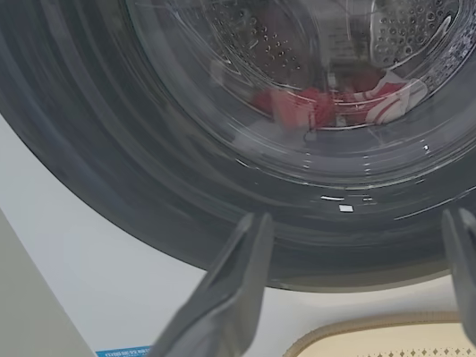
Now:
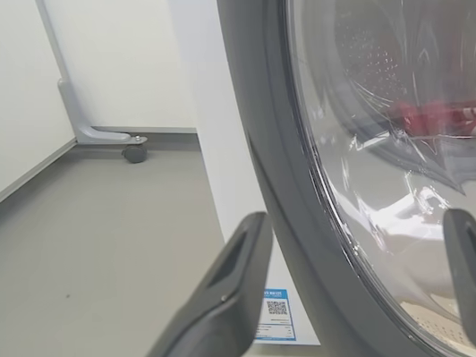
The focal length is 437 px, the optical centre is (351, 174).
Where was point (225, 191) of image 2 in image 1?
[51, 236]
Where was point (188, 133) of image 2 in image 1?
hidden
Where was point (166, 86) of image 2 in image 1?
hidden
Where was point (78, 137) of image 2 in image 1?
out of view
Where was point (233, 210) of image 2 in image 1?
[68, 258]
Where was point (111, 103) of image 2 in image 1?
out of view
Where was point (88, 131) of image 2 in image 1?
out of view
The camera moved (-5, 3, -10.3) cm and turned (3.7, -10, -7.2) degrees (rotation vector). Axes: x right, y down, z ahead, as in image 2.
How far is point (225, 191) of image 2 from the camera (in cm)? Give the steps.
Same point in image 1: (51, 236)
Lens distortion: too large to triangulate
Depth ≈ 50.4 cm
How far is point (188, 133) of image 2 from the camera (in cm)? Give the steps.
Same point in image 1: hidden, so can't triangulate
Depth ≈ 112.9 cm
